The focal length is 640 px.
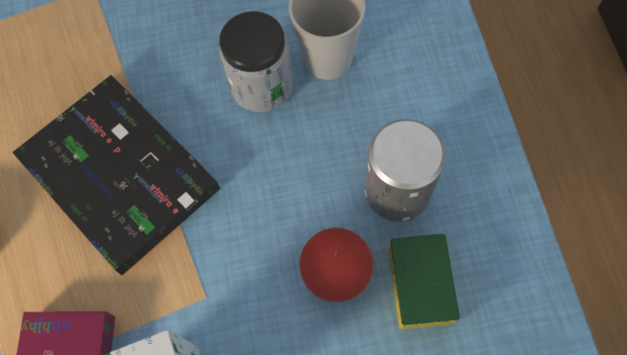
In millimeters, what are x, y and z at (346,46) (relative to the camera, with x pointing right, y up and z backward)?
(37, 143, -702)

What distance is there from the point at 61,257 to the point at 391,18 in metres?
0.482

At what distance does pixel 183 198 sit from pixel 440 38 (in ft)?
1.207

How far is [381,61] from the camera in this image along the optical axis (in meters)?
0.779

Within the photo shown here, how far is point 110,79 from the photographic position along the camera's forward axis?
0.753m

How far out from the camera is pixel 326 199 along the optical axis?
2.350ft

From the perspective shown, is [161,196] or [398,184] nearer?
[398,184]

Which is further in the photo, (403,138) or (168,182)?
(168,182)

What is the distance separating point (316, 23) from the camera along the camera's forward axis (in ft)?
2.491

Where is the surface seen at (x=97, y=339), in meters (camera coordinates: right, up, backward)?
(-0.215, -0.161, -0.637)

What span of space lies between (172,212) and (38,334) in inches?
7.03

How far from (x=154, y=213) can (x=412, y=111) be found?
31.8 centimetres

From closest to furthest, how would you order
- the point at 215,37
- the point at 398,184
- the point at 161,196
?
the point at 398,184 < the point at 161,196 < the point at 215,37

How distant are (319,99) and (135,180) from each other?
0.764 feet

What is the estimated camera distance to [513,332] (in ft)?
2.152

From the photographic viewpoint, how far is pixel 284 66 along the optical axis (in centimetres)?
69.5

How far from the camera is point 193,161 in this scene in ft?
2.331

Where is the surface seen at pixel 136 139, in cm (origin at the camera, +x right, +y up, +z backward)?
(-20.0, 4.2, -72.3)

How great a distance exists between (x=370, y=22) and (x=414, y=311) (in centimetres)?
36.8

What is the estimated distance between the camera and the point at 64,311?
649 mm

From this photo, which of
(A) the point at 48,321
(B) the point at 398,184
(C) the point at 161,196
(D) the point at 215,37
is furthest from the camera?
(D) the point at 215,37

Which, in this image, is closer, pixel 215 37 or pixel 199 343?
pixel 199 343

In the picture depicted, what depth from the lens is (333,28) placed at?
77.0 centimetres
